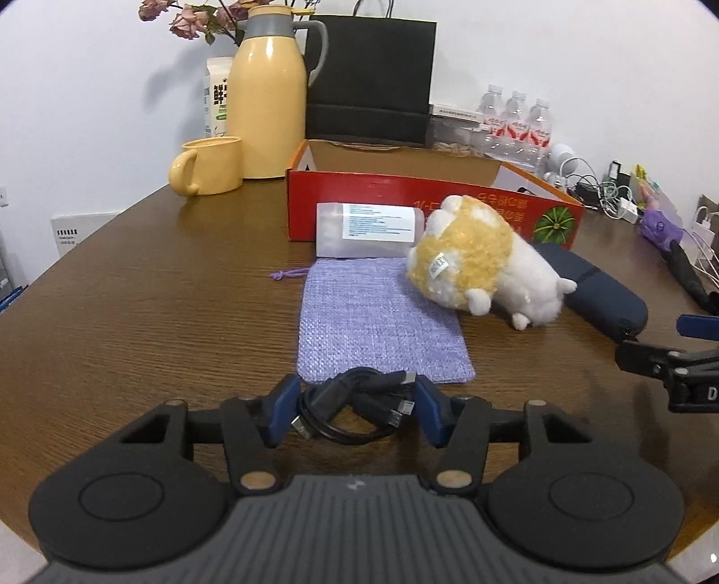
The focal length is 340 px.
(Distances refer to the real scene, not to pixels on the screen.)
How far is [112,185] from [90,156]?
135 mm

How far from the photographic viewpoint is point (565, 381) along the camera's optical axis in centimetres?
18.4

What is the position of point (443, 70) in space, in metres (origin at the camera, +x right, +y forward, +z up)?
(0.192, 0.607, 0.513)

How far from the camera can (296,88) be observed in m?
0.458

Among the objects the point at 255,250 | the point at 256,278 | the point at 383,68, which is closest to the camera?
the point at 256,278

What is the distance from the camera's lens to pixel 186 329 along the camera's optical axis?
20.1 cm

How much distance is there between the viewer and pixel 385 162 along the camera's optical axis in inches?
19.16

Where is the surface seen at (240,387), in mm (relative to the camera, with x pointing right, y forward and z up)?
(-63, 167, -47)

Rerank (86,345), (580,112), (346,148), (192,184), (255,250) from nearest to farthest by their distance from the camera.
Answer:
(86,345), (255,250), (192,184), (346,148), (580,112)

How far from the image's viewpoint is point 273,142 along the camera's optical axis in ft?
1.585

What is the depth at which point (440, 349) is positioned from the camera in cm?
18.7

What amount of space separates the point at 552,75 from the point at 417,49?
1.220 ft

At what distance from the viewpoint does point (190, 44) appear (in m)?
0.566

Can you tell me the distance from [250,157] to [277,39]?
20.6 cm

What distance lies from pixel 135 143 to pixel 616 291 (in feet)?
3.419

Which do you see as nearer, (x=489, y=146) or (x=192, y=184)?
(x=192, y=184)

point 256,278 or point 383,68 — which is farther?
point 383,68

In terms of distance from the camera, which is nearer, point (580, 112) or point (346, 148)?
point (346, 148)

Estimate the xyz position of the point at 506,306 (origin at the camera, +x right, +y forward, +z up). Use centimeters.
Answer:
(10.5, 22.1, -0.5)

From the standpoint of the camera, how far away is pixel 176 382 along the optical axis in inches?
6.48

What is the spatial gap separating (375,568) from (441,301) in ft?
0.515

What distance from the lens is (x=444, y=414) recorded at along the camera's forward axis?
0.335 ft

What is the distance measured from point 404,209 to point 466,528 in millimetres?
232
